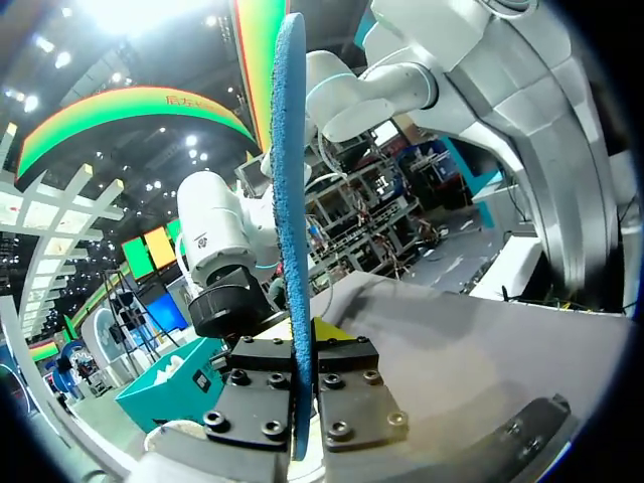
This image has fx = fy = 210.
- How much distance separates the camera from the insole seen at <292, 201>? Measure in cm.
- 6.6 cm
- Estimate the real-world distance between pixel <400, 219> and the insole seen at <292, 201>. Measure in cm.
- 288.0 cm
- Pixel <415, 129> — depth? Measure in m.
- 4.378 m
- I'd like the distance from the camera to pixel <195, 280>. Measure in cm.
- 24.2 cm
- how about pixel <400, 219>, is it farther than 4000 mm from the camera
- No
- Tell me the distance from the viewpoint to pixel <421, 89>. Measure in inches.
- 12.6 in
